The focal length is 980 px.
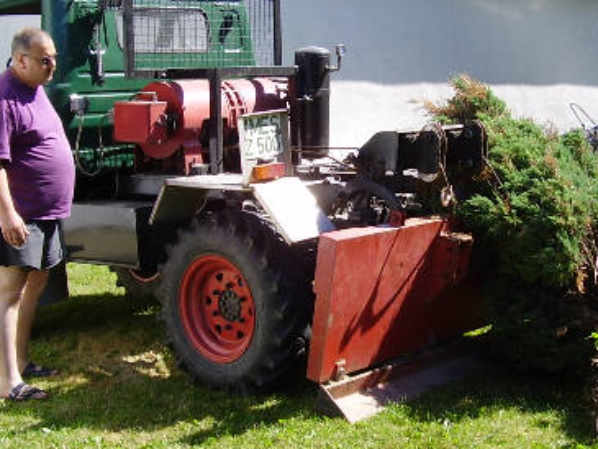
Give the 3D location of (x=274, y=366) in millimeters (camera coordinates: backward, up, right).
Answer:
(-5100, -727, -125)

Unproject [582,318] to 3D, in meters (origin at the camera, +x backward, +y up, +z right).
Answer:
(-4.90, -0.47, 1.42)

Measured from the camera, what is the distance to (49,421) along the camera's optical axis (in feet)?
16.8

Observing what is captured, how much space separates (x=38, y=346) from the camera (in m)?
6.65

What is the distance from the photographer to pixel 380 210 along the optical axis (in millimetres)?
5247

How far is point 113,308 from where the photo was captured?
755 centimetres

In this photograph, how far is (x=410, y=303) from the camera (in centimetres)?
524

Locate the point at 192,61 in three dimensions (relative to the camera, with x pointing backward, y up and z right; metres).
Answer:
(-6.40, 1.06, -0.69)

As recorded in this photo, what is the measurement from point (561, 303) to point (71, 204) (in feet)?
9.14

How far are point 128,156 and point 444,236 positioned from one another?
7.29 feet

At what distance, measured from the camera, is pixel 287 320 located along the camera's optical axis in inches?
198

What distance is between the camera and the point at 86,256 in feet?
20.0

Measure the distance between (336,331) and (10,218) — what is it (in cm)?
174

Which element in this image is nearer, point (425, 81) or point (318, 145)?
point (318, 145)

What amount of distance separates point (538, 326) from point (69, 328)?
353cm

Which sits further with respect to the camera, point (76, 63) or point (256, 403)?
point (76, 63)

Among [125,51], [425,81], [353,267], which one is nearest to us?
[353,267]

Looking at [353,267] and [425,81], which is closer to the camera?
[353,267]

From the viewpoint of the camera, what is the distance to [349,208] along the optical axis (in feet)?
17.3

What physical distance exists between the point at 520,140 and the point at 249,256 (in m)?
1.62

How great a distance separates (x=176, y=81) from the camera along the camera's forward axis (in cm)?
592

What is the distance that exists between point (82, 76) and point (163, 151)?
0.78 metres

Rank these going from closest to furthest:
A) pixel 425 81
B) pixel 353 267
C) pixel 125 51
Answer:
1. pixel 353 267
2. pixel 125 51
3. pixel 425 81
